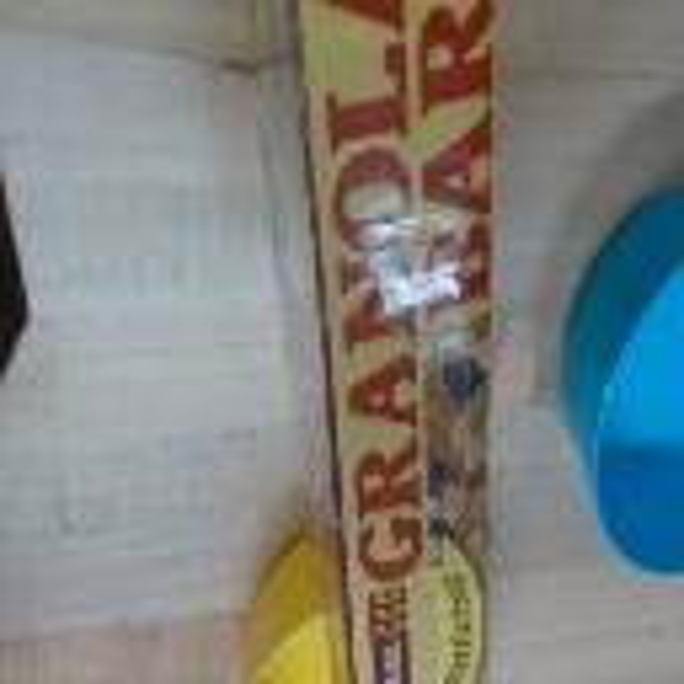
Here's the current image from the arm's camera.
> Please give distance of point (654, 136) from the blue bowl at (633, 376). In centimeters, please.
Around 8.2 centimeters, point to point.
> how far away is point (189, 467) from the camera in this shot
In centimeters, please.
Estimated at 26.3 centimeters.
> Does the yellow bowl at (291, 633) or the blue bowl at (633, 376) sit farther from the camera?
The blue bowl, I'd say.
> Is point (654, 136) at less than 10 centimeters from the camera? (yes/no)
No.
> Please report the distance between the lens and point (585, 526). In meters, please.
Its depth is about 0.323 meters.
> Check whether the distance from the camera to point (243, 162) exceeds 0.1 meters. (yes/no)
Yes.
